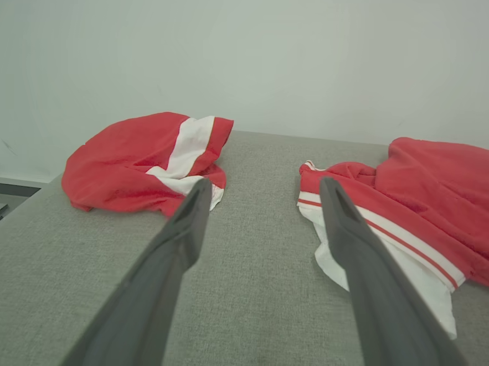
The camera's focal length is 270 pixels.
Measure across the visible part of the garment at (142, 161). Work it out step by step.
Actual size ~ 18.8 cm
Opposite edges: (69, 157), (219, 167)
Apparent size = sqrt((219 - 69)**2 + (167 - 157)**2) = 150 px
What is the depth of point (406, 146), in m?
0.375
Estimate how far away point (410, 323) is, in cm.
5.8
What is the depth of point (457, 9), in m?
0.523
